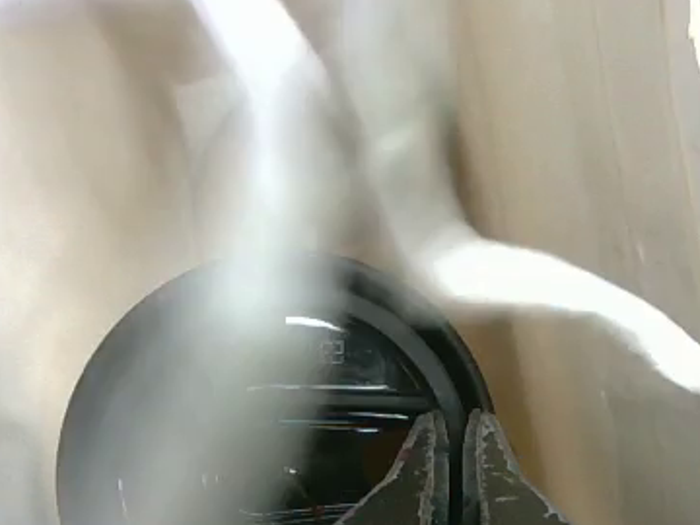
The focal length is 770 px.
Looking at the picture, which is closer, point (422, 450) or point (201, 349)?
point (422, 450)

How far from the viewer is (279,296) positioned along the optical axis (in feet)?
0.494

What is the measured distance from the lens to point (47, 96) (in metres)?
0.347

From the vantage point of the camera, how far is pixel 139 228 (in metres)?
0.337

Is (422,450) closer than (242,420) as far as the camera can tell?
Yes

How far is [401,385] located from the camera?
14.7 cm

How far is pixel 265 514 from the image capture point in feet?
0.484

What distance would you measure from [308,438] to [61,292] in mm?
225

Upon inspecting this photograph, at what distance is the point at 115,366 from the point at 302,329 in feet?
0.116

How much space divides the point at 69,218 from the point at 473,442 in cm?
26.4

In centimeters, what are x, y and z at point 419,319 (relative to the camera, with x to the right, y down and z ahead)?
(1.4, 1.1, 14.9)

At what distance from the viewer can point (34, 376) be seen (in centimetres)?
33.7

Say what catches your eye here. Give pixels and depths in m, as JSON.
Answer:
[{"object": "takeout coffee", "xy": [234, 432], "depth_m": 0.150}]

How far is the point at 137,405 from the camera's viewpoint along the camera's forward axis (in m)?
0.149

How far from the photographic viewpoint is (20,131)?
34.9cm

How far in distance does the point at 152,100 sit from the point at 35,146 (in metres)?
0.054

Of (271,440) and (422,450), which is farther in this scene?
(271,440)

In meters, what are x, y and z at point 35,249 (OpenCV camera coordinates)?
(-0.130, -0.004, 0.345)
